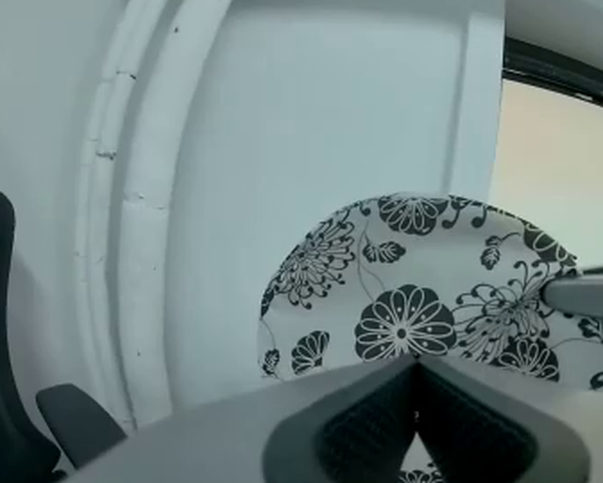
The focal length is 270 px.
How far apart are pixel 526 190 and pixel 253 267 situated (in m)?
0.95

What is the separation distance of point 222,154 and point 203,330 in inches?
18.30

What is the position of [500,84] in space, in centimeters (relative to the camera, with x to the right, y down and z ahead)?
(43.3, -37.6, 44.7)

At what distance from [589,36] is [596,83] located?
0.21 metres

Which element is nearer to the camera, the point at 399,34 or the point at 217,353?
the point at 399,34

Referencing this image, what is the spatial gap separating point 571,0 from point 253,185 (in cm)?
107.7

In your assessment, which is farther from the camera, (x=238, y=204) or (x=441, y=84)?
(x=238, y=204)

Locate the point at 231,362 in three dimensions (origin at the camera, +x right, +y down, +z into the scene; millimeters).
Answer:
(-204, 326, 759)

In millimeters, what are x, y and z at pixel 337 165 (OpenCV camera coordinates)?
(75, -174, 607)

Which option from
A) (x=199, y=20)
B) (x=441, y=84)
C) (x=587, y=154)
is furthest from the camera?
(x=587, y=154)

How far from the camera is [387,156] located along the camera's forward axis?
56.8 cm

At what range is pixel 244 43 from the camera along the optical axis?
664 millimetres

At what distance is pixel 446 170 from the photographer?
526 mm

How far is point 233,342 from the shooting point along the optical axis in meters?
0.75

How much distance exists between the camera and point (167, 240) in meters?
0.78

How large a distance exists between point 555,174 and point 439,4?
75.1cm

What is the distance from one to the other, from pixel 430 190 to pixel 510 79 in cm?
63.7

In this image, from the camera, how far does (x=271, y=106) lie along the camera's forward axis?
0.65m

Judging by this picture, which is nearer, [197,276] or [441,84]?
[441,84]

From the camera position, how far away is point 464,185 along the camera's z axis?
50.5 centimetres

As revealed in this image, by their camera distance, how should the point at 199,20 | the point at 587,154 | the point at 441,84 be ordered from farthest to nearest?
the point at 587,154
the point at 441,84
the point at 199,20

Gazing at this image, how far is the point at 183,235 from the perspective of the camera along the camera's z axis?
762 mm

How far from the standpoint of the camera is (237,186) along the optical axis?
0.69m
